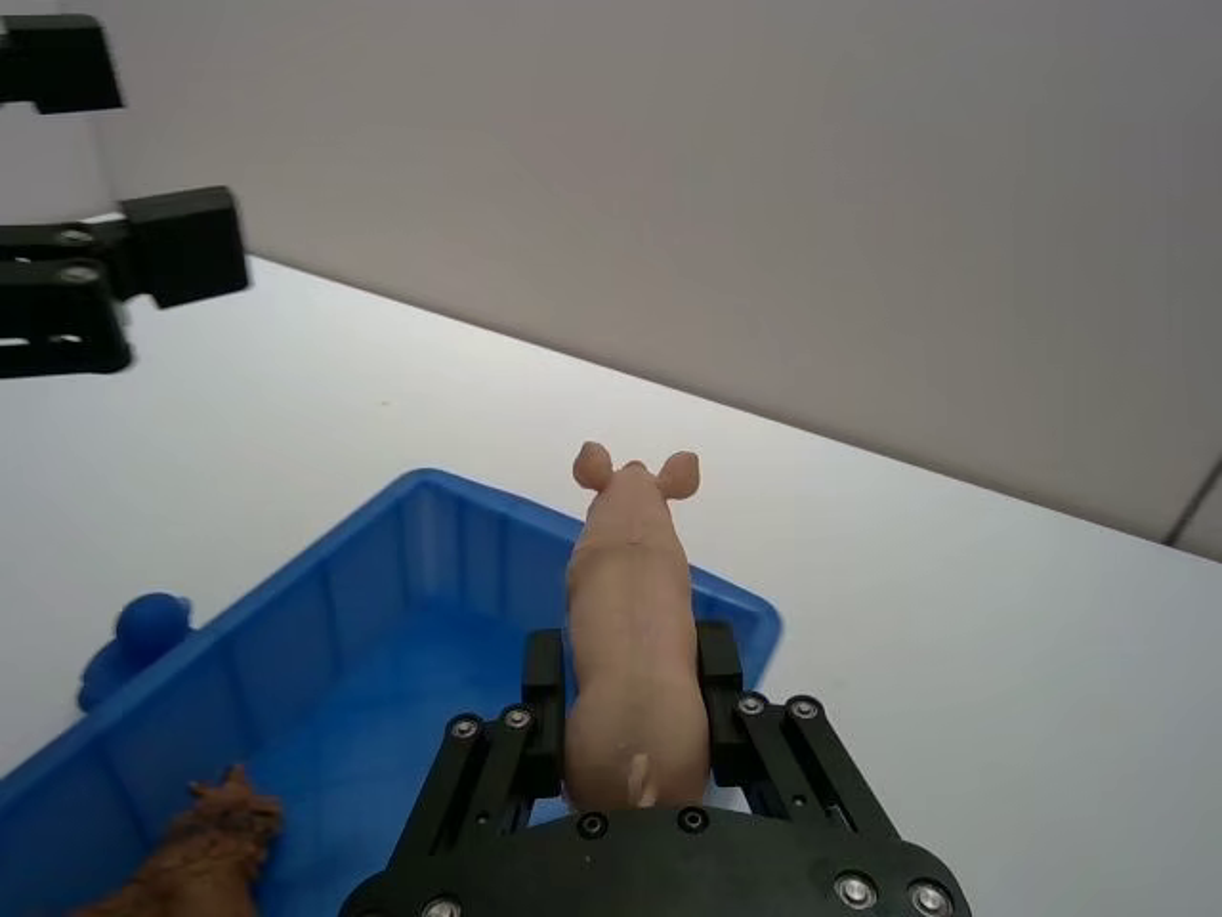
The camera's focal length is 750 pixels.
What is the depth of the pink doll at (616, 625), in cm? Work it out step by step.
Physical size ≈ 2.6 cm
Opposite edges: (569, 625), (692, 625)
Size in the image = 692 - 569 = 123 px
Distance = focal length * physical size / size in the image = 750 * 2.6 / 123 = 15.9 cm
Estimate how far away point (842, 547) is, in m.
0.441
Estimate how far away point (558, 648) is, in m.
0.163
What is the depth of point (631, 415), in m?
0.538
